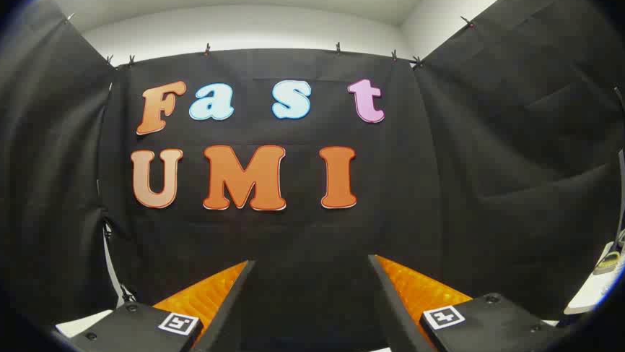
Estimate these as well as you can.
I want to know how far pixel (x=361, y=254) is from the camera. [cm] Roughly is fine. 107cm.
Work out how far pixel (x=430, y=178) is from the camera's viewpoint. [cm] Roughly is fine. 116cm.
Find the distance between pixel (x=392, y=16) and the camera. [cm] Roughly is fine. 230cm.
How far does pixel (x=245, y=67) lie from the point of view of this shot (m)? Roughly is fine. 1.25m.
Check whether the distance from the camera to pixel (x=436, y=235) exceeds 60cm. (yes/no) Yes.
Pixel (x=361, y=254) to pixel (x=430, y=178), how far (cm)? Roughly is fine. 58cm.
